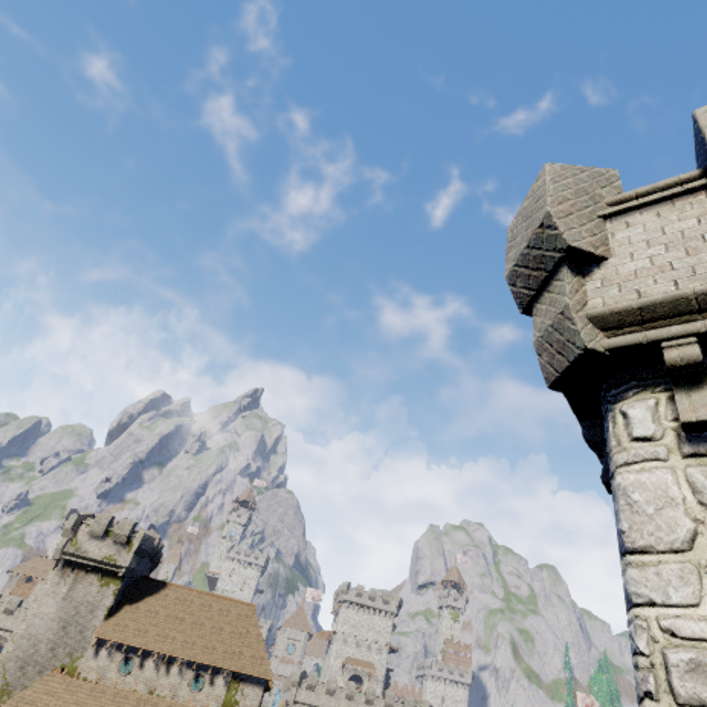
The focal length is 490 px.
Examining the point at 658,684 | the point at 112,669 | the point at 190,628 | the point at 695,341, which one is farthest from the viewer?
the point at 190,628

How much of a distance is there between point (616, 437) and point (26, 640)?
5444 centimetres

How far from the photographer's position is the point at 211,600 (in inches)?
2011

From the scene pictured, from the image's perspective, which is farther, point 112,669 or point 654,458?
point 112,669

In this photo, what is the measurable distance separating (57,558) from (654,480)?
5510 centimetres

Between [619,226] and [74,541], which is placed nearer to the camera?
[619,226]

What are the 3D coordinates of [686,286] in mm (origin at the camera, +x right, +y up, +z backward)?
(3523, 729, -4793)

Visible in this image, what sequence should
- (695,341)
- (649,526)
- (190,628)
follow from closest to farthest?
(649,526), (695,341), (190,628)

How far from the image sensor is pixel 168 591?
167 feet

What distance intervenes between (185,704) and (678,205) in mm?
50781

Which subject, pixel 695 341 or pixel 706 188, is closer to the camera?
pixel 695 341

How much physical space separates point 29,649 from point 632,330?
54830 millimetres

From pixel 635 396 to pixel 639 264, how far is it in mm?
1549

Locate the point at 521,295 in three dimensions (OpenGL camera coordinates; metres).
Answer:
(2.39, 0.85, -6.62)

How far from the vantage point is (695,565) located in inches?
153

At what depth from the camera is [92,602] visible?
47.3 m

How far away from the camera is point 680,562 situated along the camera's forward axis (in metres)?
3.95

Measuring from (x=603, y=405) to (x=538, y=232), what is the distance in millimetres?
2355

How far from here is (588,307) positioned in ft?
17.6

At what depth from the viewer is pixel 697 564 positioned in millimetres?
3883

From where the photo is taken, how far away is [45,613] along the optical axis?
152ft

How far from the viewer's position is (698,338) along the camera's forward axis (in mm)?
4559

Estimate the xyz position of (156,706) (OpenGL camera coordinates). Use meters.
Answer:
(-15.01, -27.16, -42.73)
